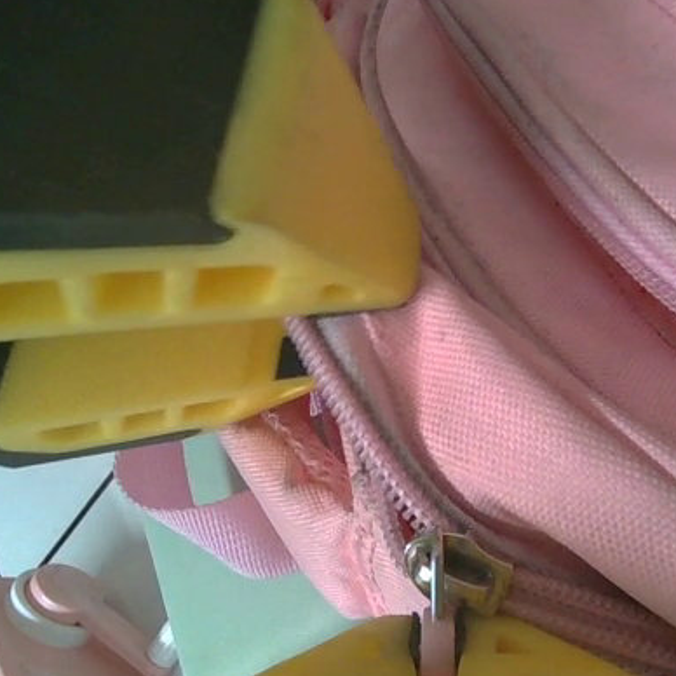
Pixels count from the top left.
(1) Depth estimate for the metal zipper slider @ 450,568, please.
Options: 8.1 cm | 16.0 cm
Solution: 8.1 cm
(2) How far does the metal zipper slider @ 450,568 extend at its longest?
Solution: 1.2 cm
